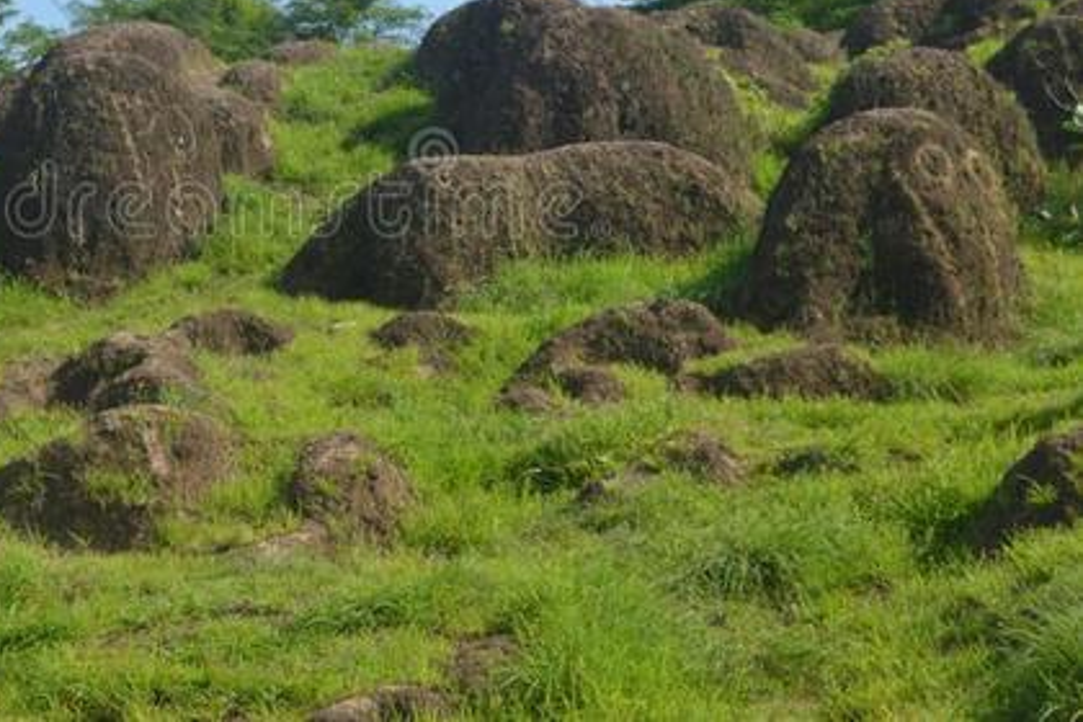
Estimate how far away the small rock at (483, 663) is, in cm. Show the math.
Opposite edges: (450, 660), (516, 660)
True span ~ 28.4 cm
Apparent span = 516 - 450 = 66 px
Focal length ~ 1880 px
Depth = focal length * true span / apparent span = 1880 * 28.4 / 66 = 809.0 cm
